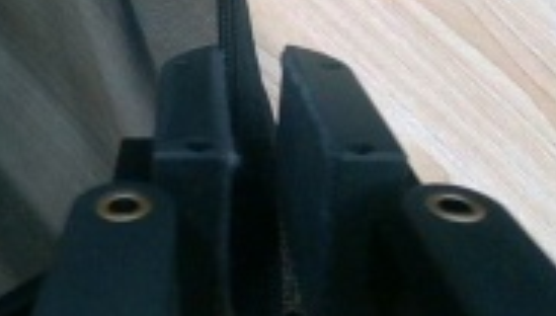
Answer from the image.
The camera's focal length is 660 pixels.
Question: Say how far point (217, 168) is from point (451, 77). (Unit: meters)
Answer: Roughly 0.163 meters.

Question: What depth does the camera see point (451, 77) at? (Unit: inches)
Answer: It's roughly 8.9 inches from the lens.

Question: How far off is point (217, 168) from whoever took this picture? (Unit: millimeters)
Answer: 79 millimeters or so.

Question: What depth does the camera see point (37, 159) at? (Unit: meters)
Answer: Depth: 0.166 meters.

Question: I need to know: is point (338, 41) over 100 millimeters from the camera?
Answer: Yes

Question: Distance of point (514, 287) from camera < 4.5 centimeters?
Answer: No

